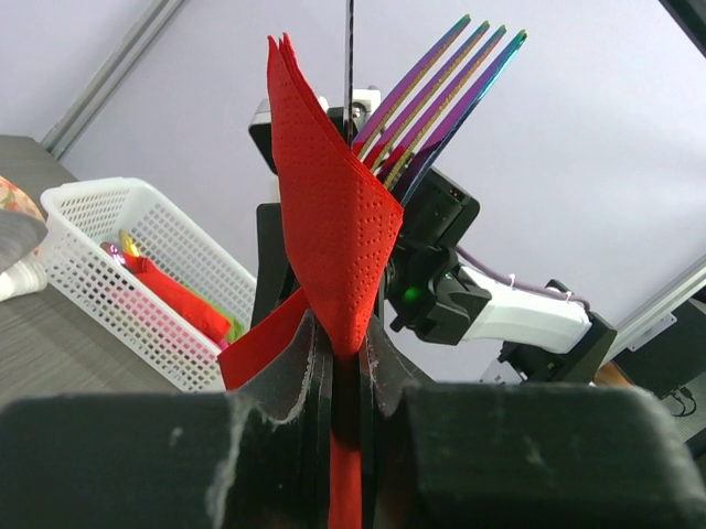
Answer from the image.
**Which of pixel (306, 316) or pixel (635, 289) is the shorter distance from the camera?**
pixel (306, 316)

**From where this photo was taken, how far away is pixel (261, 84)?**
~30 inches

**Distance from camera to pixel (327, 86): does it exceed 14 inches?**
yes

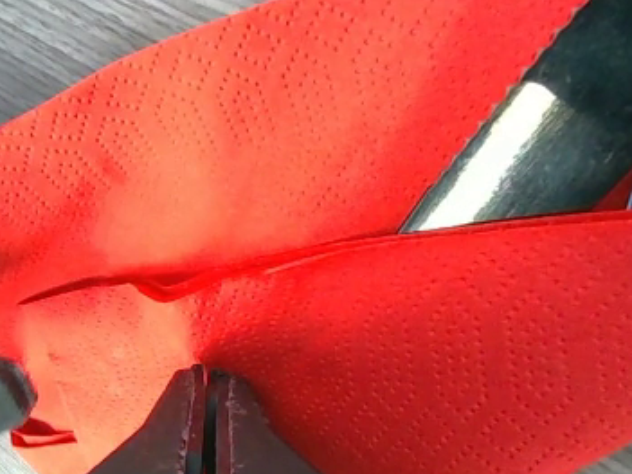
**From where this photo was taken, how far away is pixel (164, 309)?**
~6 inches

**Distance from camera to pixel (425, 343): does it exceed 3 inches?**
yes

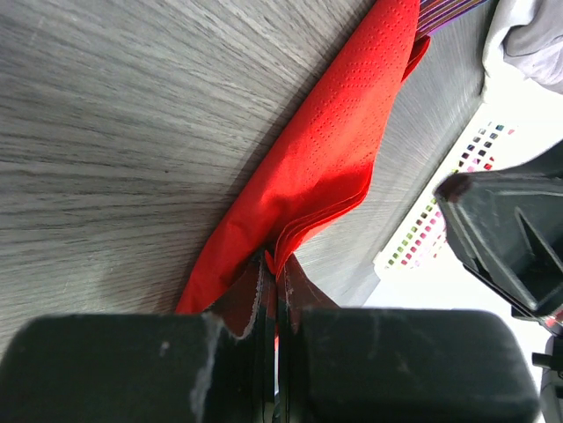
**From where this photo was taken, how far away is pixel (171, 98)?**
~3 inches

**Distance from camera to pixel (365, 163): does it exceed 10 inches?**
no

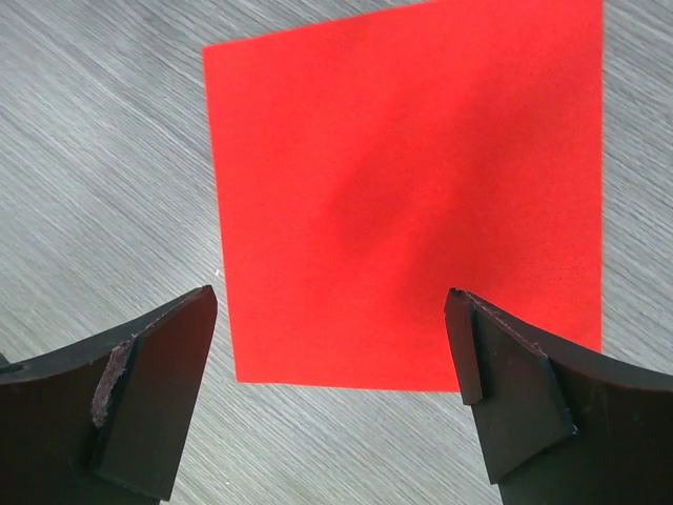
**From where this photo was taken, how far away is pixel (528, 114)?**
~8 inches

**Distance from camera to pixel (385, 179): does it exceed 19 inches?**
no

